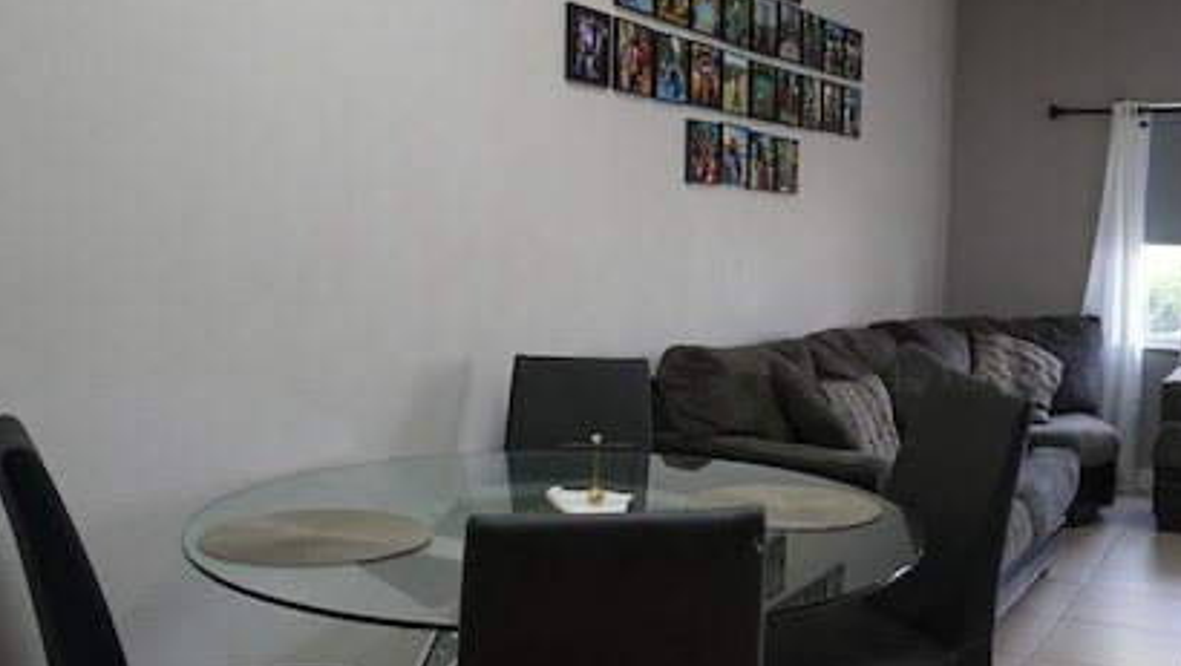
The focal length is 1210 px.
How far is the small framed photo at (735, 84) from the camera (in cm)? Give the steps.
Opposite edges: (735, 54), (735, 115)
Real size ≈ 21.0 cm
Size in pixels = 115 - 54 = 61 px
Depth = focal length * real size / size in pixels = 1210 * 21.0 / 61 = 416.6 cm
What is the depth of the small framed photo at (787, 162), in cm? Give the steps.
Opposite edges: (788, 137), (786, 194)
Real size ≈ 22.0 cm
Size in pixels = sqrt((788 - 786)^2 + (194 - 137)^2) = 57 px
Depth = focal length * real size / size in pixels = 1210 * 22.0 / 57 = 467.0 cm
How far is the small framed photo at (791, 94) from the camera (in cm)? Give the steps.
Opposite edges: (790, 70), (788, 125)
Real size ≈ 21.0 cm
Size in pixels = sqrt((790 - 788)^2 + (125 - 70)^2) = 55 px
Depth = focal length * real size / size in pixels = 1210 * 21.0 / 55 = 462.0 cm
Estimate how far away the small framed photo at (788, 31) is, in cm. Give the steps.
Opposite edges: (788, 2), (788, 61)
Real size ≈ 22.2 cm
Size in pixels = 61 - 2 = 59 px
Depth = focal length * real size / size in pixels = 1210 * 22.2 / 59 = 455.3 cm
